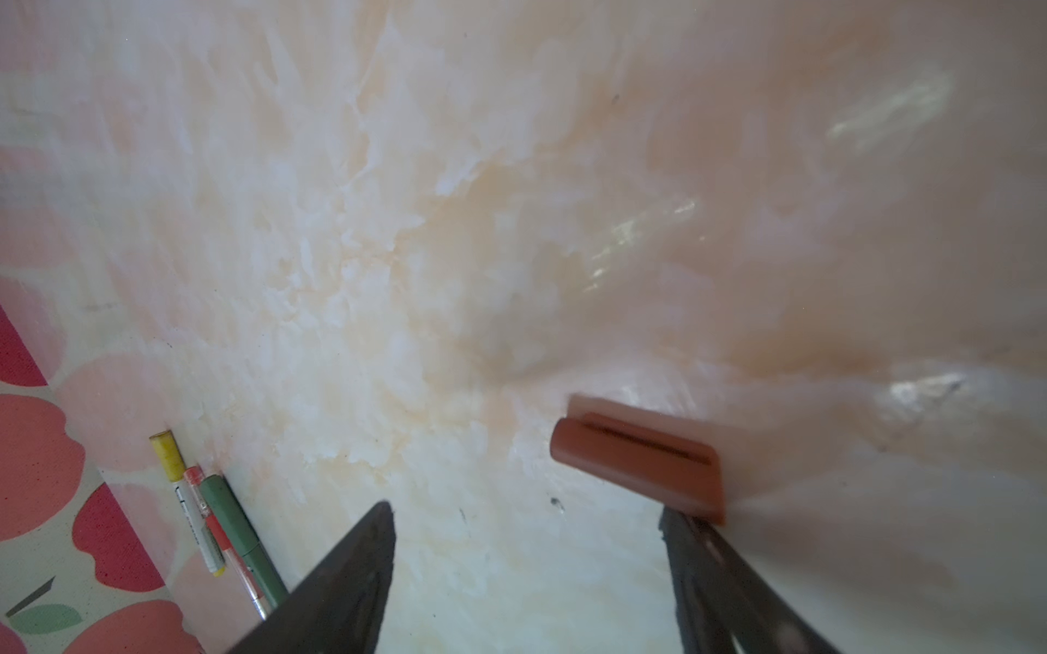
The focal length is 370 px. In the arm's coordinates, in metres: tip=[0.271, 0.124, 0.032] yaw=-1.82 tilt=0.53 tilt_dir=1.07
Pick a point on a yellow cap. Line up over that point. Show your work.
Yellow cap: pixel (161, 441)
Going straight down, the gripper lands at: (556, 469)
Gap right in the picture ≈ -0.337 m
Gap up in the picture ≈ -0.112 m (measured in the arm's xy plane; from this camera angle, the point appears above the landing spot)
Picture right, in the arm's axes = (cos(yaw), sin(yaw)) = (cos(-1.82), sin(-1.82)) = (-0.247, -0.969)
Picture up, in the arm's axes = (-sin(yaw), cos(yaw)) = (0.969, -0.247)
Move = gap right × picture right + gap up × picture up = -0.337 × (-0.247, -0.969) + (-0.112) × (0.969, -0.247) = (-0.025, 0.354) m
New position = tip + move = (0.271, 0.124) + (-0.025, 0.354) = (0.246, 0.478) m
Distance to move = √((-0.025)² + 0.354²) = 0.355 m
Lined up already (within 0.02 m)? 0.355 ≥ 0.02, so no
